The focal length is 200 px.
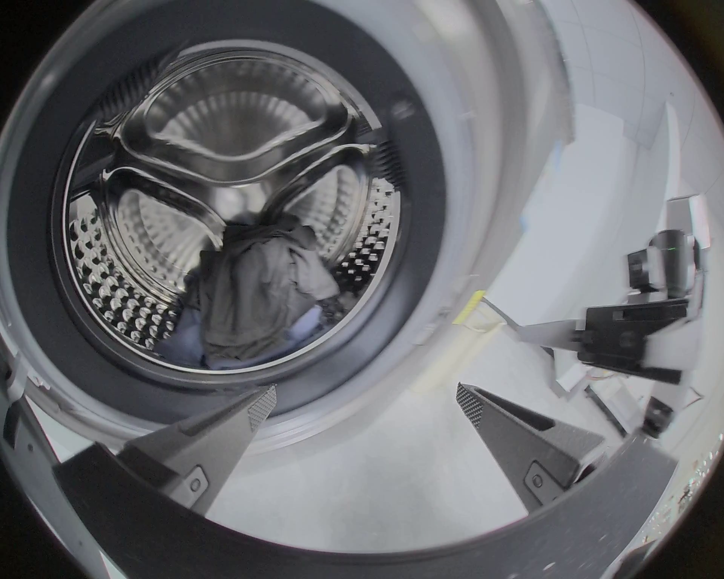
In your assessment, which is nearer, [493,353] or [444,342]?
[444,342]

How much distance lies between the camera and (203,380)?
174 mm

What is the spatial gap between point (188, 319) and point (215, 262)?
0.11 metres

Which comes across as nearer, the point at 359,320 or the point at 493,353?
the point at 359,320

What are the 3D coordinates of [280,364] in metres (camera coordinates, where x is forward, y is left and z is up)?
(0.230, 0.102, -0.096)

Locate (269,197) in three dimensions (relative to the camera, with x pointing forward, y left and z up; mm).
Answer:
(285, 148, 150)

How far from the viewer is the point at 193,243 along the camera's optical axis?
0.28m

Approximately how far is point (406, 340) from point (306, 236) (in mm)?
201

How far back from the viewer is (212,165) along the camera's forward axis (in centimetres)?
21.7

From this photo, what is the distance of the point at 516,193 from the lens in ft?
0.44

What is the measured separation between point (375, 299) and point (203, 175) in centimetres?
31.3

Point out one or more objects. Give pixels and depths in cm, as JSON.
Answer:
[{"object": "drum", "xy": [227, 190], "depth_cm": 25.0}]

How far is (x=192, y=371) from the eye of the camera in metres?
0.17

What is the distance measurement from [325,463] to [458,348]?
1.630ft

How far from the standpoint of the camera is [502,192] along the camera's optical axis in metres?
0.13

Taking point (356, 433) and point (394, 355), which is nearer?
point (394, 355)

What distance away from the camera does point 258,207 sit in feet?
0.94

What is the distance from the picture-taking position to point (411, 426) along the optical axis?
558 millimetres
